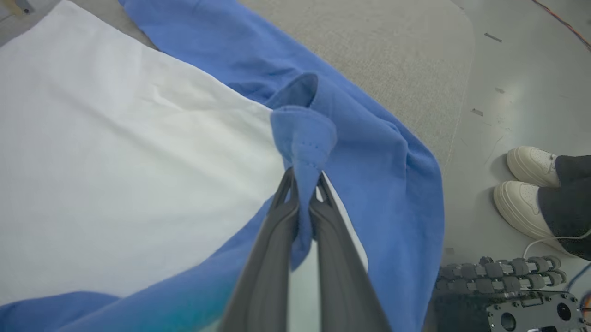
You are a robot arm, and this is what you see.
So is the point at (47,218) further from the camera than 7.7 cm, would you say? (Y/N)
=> Y
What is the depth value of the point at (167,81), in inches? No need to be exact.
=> Estimated at 8 in.
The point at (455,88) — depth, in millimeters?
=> 259 mm or so.
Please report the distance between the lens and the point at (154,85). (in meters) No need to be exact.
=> 0.19 m or so.
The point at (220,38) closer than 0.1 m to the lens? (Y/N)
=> N
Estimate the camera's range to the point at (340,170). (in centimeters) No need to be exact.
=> It's about 18 cm away.
